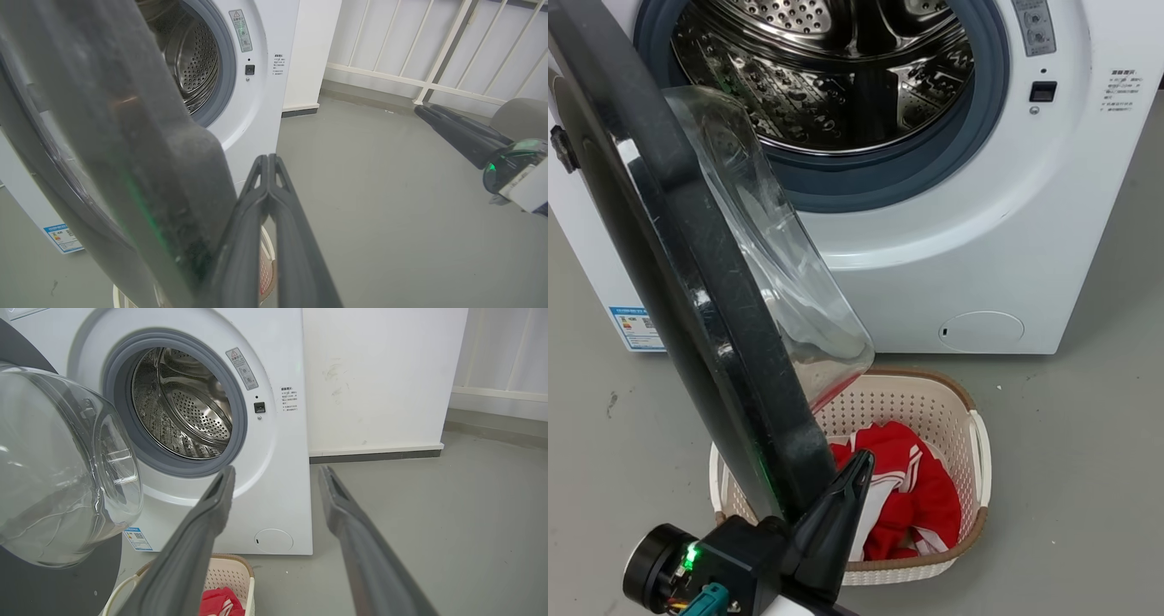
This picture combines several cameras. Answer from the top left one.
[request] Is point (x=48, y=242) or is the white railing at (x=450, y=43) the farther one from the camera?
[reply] the white railing at (x=450, y=43)
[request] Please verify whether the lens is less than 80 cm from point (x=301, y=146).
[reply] no
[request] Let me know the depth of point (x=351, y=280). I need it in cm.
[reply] 59.2 cm
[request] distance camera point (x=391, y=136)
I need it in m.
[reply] 1.316 m
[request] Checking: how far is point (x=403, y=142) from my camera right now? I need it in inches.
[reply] 50.3 in
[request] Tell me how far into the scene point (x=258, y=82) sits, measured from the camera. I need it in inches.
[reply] 20.2 in
